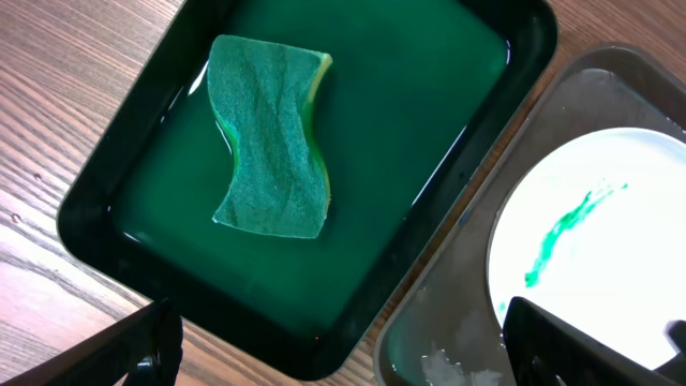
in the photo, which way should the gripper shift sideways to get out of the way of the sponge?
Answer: right
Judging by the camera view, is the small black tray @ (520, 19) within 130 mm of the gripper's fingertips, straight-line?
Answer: no
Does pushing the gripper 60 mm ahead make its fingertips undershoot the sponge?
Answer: yes
